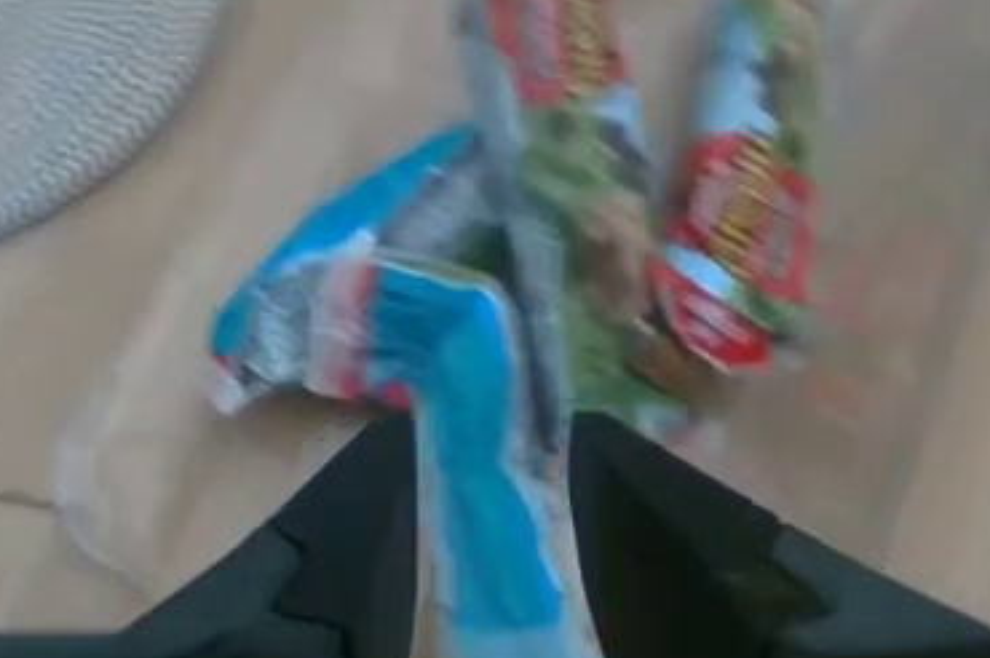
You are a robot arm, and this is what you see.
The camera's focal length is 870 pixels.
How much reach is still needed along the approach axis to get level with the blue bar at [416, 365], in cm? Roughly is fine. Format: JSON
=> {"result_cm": 8}
